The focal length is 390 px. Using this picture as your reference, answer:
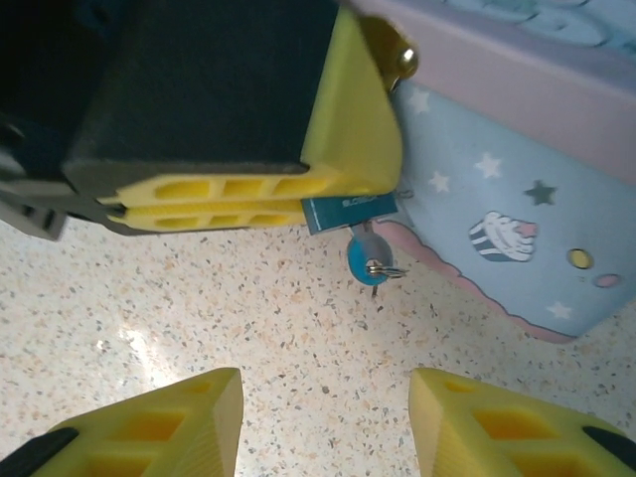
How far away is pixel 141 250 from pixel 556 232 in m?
0.204

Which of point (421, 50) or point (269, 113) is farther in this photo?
point (421, 50)

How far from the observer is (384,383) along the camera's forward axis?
189 mm

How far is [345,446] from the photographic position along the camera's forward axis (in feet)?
0.605

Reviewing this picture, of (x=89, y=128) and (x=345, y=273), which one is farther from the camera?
(x=345, y=273)

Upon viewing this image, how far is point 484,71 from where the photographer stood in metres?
0.087

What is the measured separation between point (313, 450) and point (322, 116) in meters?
0.169

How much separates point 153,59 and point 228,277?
0.161 meters

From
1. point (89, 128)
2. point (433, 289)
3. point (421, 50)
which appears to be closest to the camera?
point (89, 128)

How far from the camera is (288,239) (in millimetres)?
213

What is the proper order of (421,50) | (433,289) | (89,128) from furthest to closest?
(433,289) → (421,50) → (89,128)

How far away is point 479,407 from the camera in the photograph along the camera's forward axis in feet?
0.230

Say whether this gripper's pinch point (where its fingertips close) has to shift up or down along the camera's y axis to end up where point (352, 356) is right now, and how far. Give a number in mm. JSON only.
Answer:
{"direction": "down", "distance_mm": 22}

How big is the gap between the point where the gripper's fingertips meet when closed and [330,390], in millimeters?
106

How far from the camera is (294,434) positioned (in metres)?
0.188

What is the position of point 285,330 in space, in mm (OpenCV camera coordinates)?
(-17, 45, 201)

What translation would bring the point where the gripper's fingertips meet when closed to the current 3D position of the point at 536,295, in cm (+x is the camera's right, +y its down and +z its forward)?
(5.9, -2.0, 1.4)

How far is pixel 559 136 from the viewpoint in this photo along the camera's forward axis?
0.086 meters

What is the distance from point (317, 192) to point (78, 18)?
51 mm

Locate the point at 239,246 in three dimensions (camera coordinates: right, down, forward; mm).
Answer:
(-44, 2, 215)

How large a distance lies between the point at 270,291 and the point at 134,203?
5.42 inches

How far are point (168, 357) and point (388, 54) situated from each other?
7.11 inches

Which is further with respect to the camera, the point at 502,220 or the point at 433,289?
the point at 433,289

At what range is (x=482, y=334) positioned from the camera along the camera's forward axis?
188mm

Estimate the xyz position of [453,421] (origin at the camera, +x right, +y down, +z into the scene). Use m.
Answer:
(0.023, 0.030, 0.065)

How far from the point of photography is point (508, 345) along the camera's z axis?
0.186m

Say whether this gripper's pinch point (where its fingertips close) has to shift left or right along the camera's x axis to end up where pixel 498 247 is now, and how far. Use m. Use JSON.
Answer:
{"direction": "right", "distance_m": 0.048}
